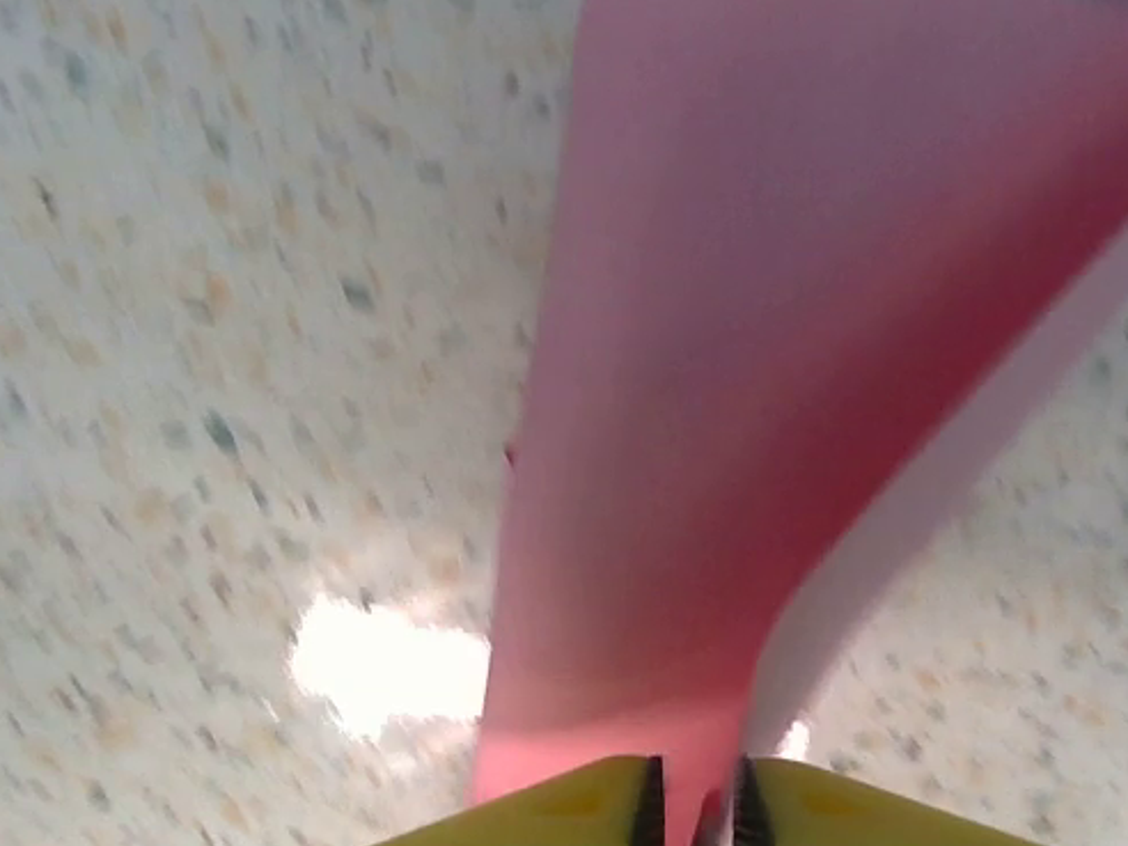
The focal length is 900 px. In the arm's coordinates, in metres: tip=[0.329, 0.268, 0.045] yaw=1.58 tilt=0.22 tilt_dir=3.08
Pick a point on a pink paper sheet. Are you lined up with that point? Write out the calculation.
Pink paper sheet: pixel (874, 173)
Where the gripper would land: (694, 656)
Offset right in the image ~ 0.023 m
Offset up in the image ~ 0.064 m
Image right, in the arm's axes = (cos(yaw), sin(yaw)) = (cos(1.58), sin(1.58)) = (-0.009, 1.000)
Image up, in the arm's axes = (-sin(yaw), cos(yaw)) = (-1.000, -0.009)
Move = offset right * image right + offset up * image up = 0.023 * (-0.009, 1.000) + 0.064 * (-1.000, -0.009) = (-0.064, 0.022) m
Goal = tip + move = (0.329, 0.268) + (-0.064, 0.022) = (0.265, 0.290) m
Distance to move = sqrt((-0.064)**2 + 0.022**2) = 0.068 m
Lined up (within 0.02 m)? 0.068 >= 0.02, so no
